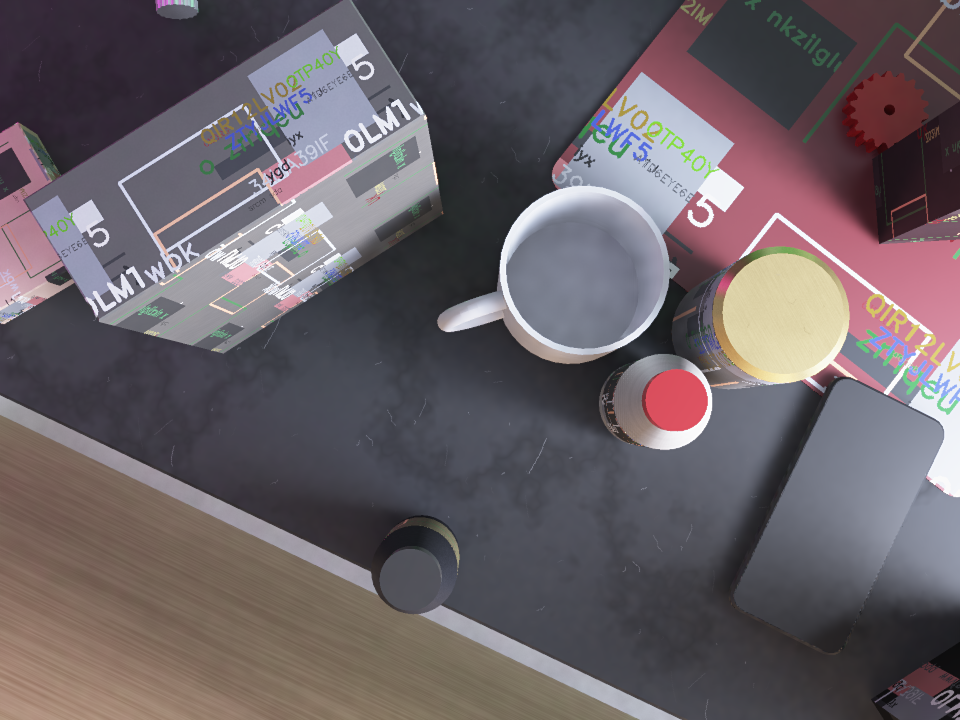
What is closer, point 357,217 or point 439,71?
point 357,217

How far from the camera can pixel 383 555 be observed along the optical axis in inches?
22.19

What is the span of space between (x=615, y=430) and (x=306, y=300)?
196 millimetres

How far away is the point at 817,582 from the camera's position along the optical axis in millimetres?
636

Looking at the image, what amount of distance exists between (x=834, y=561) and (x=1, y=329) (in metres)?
0.50

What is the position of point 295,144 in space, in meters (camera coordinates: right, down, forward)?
(-0.074, -0.086, 0.442)

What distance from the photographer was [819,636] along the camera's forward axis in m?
0.63

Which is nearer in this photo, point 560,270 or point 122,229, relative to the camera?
point 122,229

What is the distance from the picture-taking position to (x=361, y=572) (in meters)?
1.33

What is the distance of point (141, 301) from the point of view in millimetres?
448

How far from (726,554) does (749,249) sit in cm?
17.9

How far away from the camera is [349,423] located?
650 mm

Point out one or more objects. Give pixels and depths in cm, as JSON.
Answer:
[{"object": "mug", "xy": [574, 277], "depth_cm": 64.9}]

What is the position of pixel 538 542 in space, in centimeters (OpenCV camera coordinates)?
(3.4, 10.6, 64.7)

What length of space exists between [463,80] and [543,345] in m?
0.19

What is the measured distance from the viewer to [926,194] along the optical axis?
582mm

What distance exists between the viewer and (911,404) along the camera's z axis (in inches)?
25.56

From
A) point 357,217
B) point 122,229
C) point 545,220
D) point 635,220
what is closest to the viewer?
point 122,229
